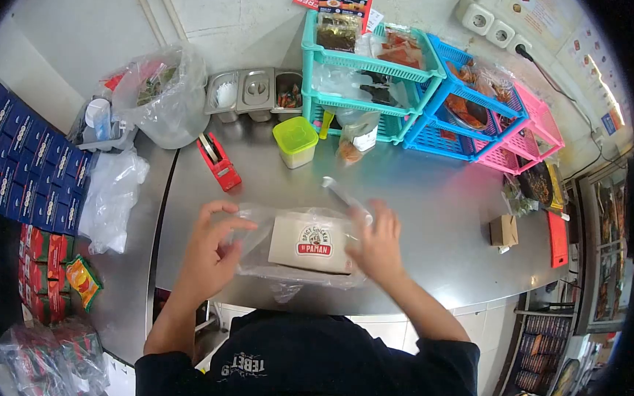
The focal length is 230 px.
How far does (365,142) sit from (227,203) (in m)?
0.380

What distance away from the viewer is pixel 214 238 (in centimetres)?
23.9

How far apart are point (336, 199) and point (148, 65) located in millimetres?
699

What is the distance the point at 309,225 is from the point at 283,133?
0.786ft

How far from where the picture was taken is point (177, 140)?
1.824ft

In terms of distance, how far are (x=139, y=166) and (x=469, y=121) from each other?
962 millimetres

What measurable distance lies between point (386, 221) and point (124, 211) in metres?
0.703

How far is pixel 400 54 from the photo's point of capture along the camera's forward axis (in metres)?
0.404

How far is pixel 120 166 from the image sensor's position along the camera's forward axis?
51.4 centimetres

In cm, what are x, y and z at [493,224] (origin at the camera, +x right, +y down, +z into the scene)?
(62.1, 8.1, 60.9)

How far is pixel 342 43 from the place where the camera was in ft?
1.391

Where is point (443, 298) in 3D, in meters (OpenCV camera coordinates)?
(0.433, 0.326, 0.618)

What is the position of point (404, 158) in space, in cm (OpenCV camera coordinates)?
(29.1, -13.2, 70.1)

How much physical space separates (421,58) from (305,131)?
0.343m

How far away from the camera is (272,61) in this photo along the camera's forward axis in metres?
0.599

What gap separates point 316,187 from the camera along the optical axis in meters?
0.656

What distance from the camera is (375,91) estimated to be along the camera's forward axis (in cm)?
54.9

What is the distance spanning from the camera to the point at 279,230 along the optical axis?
45.1 cm

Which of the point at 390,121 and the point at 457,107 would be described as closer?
the point at 457,107
